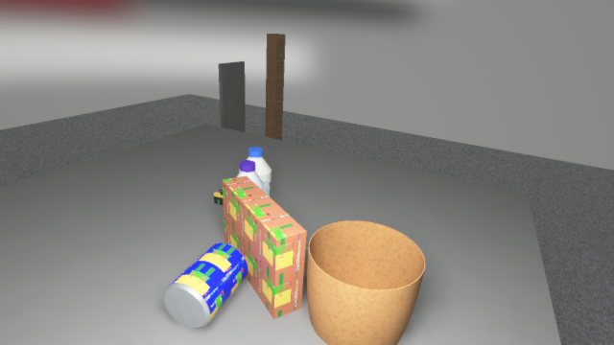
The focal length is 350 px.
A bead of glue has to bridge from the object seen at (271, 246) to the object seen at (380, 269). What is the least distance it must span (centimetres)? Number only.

0.5

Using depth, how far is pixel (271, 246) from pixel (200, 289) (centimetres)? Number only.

10.7

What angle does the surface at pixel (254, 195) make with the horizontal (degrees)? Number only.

0

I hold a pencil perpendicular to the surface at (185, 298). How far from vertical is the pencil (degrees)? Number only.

90

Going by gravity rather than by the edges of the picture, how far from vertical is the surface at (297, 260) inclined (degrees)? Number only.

0

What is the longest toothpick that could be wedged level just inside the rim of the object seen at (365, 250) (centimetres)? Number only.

15.4

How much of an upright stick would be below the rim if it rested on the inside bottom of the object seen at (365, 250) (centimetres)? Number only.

11.6

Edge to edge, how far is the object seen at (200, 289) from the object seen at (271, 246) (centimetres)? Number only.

0.5

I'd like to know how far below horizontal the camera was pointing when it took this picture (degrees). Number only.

23

